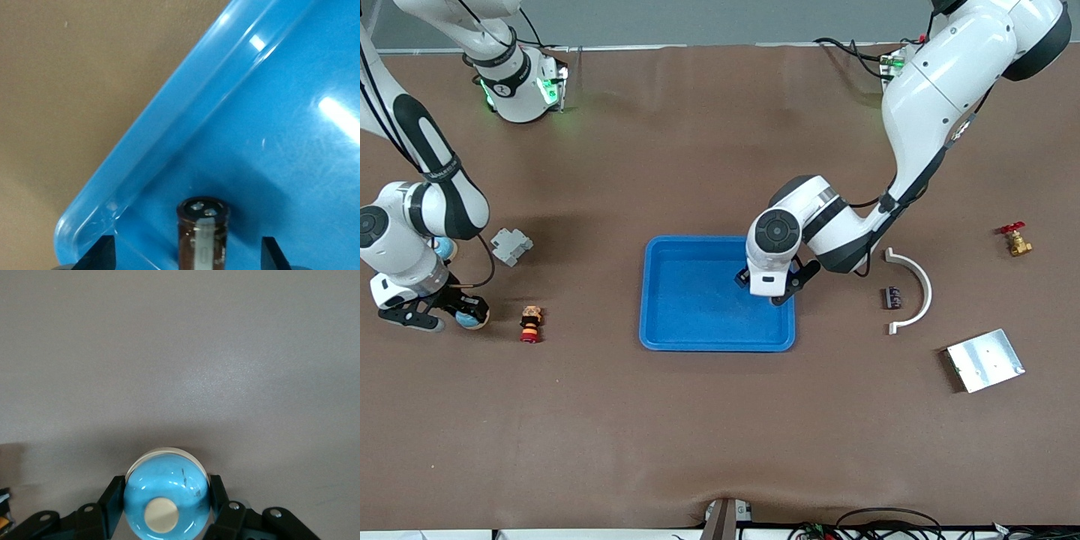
The dark-brown cylindrical electrolytic capacitor at (x=202, y=250): nearer than 7 cm to the end effector's fingertips?
yes
